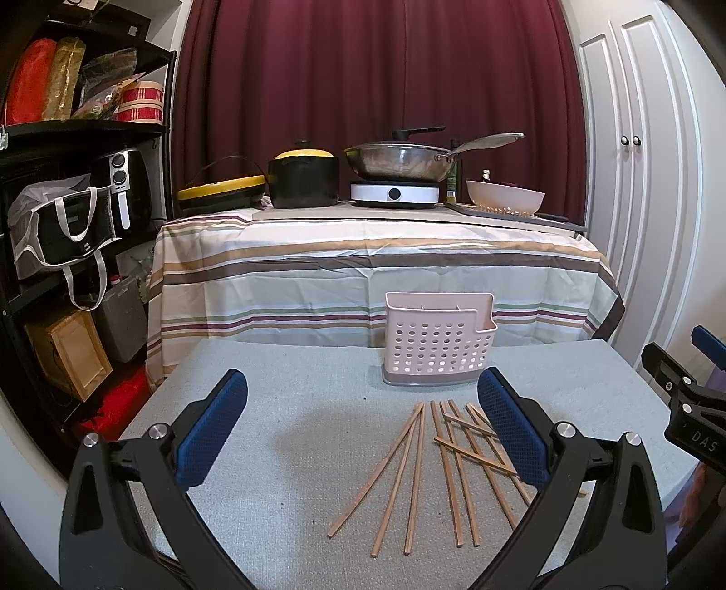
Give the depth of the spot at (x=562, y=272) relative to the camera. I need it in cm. approximately 56.7cm
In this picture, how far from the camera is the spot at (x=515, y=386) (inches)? approximately 16.9in
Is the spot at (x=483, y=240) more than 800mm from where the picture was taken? no
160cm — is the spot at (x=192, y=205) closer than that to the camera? yes
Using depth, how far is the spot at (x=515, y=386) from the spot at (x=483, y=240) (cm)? approximately 32.0cm
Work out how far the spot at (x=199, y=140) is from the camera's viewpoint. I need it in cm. approximately 89.0cm
